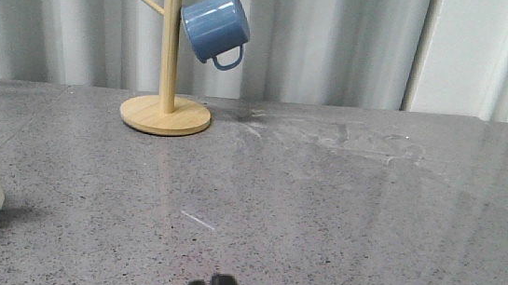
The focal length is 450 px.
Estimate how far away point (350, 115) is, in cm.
71.4
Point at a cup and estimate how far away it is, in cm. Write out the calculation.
Location: (214, 22)
Edge pixels: (191, 44), (247, 22)
Size in pixels = √((247 − 191)² + (44 − 22)²) = 60 px
Physical size ≈ 7.5 cm
Distance = focal length × physical size / size in pixels = 450 × 7.5 / 60 = 56.2 cm
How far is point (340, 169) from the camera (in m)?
0.535
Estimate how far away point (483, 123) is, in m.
0.721
